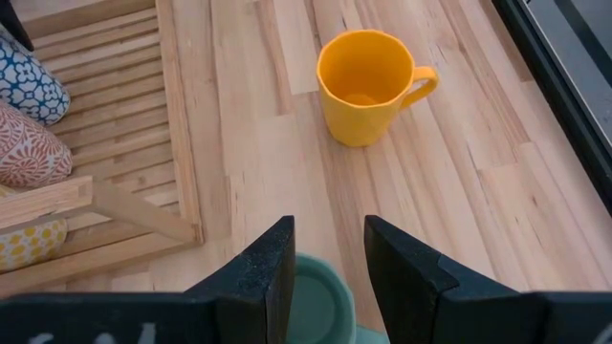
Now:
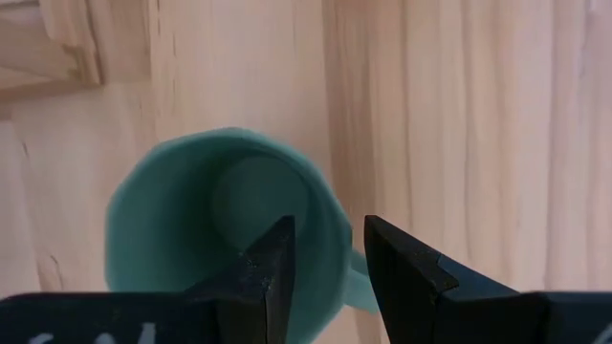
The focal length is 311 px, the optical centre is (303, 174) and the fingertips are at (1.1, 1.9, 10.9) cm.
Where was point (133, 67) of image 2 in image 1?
[222, 231]
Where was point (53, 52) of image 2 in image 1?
[185, 226]
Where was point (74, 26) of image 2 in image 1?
[194, 213]
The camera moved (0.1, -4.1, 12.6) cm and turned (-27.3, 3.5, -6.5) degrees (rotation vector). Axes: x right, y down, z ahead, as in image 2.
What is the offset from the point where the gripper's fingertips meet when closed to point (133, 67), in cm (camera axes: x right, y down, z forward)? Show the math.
In image 1: (222, 231)
Lens distortion: small
With the camera's turn undone = (222, 231) rotated by (27.3, -3.5, 6.5) degrees = (200, 68)
Shift in x = 200 - 133 = 67 px
Pixels from centre = 200 - 303 = -103 px
Depth = (focal length × move right - pixels from centre × move ahead) / shift = (311 × 0.1 - (-103) × 12.6) / 67 = (31.1 - (-1297.8)) / 67 = 1328.9 / 67 = 19.8 cm
Right of the camera = (x - centre x) × depth / focal length = (133 - 303) × 19.8 / 311 = -10.8 cm
Down from the camera = (y - centre y) × depth / focal length = (67 - 174) × 19.8 / 311 = -6.8 cm
From the fingertips = (right, down, depth) - fingertips = (-10.8, -6.8, 19.8) - (1.1, 1.9, 10.9) = (-11.9, -8.7, 8.9) cm
Would the fingertips close on that exact spot? no
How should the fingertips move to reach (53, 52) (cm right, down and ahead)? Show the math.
In image 1: (185, 226)
Lens distortion: small
With the camera's turn undone = (185, 226) rotated by (27.3, -3.5, 6.5) degrees = (160, 57)
Shift in x = 160 - 53 = 107 px
Pixels from centre = 160 - 303 = -143 px
Depth = (focal length × move right - pixels from centre × move ahead) / shift = (311 × 0.1 - (-143) × 12.6) / 107 = (31.1 - (-1801.8)) / 107 = 1832.9 / 107 = 17.1 cm
Right of the camera ≈ -13.9 cm
Down from the camera ≈ -6.8 cm
From the fingertips = (right, down, depth) - fingertips = (-13.9, -6.8, 17.1) - (1.1, 1.9, 10.9) = (-15.0, -8.7, 6.2) cm
Would the fingertips close on that exact spot? no
